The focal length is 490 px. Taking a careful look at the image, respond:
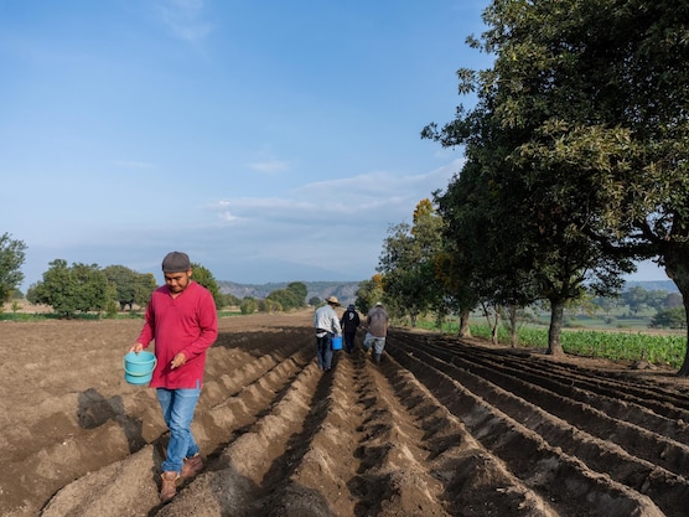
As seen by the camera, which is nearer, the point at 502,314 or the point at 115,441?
the point at 115,441

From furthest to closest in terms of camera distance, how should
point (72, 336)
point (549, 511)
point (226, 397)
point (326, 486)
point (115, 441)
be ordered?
point (72, 336)
point (226, 397)
point (115, 441)
point (326, 486)
point (549, 511)

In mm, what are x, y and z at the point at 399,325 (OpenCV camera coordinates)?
(7633, 9247, 67075)

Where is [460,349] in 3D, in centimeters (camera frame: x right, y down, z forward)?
(590, 461, 2468)

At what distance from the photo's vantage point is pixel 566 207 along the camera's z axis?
13576 mm

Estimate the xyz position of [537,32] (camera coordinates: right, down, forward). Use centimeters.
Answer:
(521, -610, 1309)

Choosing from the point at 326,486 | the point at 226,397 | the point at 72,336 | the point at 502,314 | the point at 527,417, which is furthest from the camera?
the point at 502,314

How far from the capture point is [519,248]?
1499 cm

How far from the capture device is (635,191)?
10.6 metres

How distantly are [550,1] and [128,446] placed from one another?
14.3 m

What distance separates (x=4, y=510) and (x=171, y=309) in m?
2.01

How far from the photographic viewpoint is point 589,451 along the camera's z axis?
5.66 metres

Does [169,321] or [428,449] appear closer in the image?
[169,321]

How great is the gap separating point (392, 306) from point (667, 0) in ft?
180

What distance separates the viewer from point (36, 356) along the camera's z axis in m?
13.5

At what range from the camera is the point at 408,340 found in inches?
1152

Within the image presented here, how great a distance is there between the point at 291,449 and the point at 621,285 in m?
19.2

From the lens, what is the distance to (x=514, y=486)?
441 cm

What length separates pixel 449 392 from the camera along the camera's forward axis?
10341 mm

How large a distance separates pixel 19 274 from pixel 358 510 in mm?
50710

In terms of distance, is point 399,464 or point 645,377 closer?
point 399,464

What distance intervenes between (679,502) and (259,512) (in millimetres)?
3613

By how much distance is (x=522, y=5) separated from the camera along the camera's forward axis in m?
13.5
